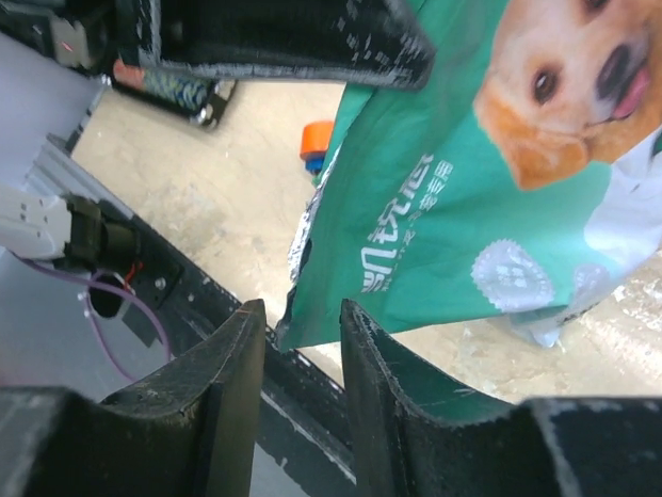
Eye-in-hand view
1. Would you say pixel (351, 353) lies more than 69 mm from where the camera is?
yes
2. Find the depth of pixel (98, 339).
639 mm
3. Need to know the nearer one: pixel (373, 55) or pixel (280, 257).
pixel (373, 55)
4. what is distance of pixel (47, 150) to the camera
753 mm
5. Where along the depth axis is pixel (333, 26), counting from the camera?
128 mm
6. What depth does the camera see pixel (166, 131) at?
657 mm
